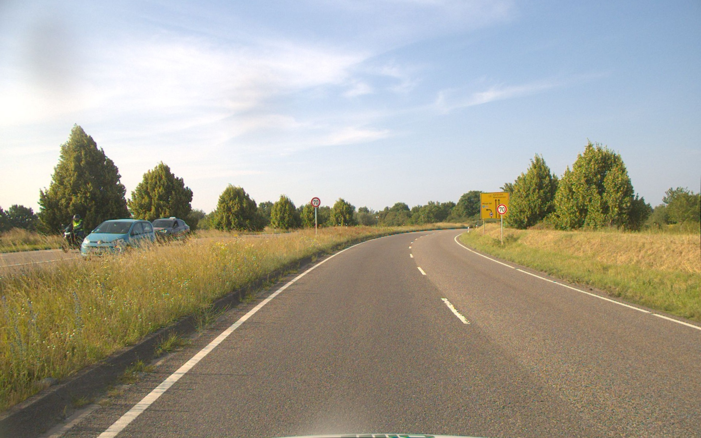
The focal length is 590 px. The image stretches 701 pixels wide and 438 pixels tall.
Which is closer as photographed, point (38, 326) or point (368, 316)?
point (38, 326)

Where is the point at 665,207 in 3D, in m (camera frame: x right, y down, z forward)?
(39.73, -1.03, 75.74)

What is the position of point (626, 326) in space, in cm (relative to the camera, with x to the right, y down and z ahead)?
(429, 167, 934)

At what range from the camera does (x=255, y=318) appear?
9562 mm

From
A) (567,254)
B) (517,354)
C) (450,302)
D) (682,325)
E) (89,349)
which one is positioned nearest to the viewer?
(89,349)

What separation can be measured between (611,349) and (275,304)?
5950mm

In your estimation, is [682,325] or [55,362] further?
[682,325]

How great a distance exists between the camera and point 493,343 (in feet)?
25.4

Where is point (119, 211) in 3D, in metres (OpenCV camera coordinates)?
(-20.91, -0.33, 52.15)

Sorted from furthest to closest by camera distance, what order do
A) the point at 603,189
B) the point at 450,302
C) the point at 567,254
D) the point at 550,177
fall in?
the point at 550,177 > the point at 603,189 > the point at 567,254 > the point at 450,302

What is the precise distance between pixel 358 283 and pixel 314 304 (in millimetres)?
3903

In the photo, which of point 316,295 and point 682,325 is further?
point 316,295

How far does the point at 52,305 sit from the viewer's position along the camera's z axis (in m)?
8.45

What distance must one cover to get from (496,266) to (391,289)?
30.4 ft

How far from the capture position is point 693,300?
1159 cm

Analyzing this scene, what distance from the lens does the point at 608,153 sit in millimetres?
32230

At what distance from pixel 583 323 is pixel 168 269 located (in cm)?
698

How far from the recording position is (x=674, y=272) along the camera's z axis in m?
14.6

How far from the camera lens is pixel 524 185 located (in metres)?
47.2

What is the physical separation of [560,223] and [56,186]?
4068cm

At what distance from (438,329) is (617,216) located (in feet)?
82.5

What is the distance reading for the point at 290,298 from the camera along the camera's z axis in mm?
12070

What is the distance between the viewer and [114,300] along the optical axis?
26.2ft
